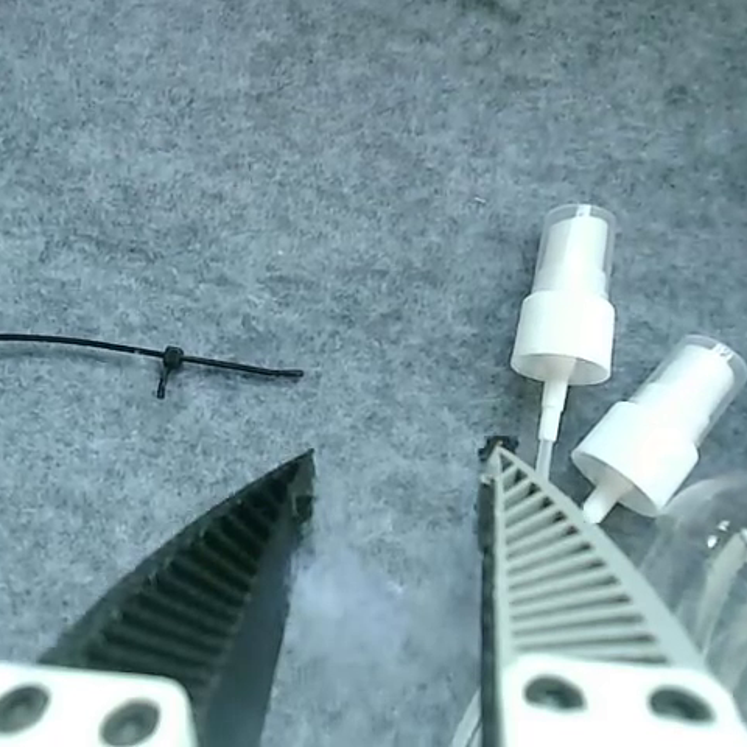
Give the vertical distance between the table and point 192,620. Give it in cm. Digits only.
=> 8.3
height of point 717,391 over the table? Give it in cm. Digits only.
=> 1.5
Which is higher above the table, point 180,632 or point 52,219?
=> point 180,632
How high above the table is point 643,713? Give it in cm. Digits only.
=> 10.2
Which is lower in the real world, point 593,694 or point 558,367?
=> point 558,367
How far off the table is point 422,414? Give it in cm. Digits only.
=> 0.0
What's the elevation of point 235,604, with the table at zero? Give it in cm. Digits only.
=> 7.7
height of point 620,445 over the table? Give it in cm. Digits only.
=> 1.8
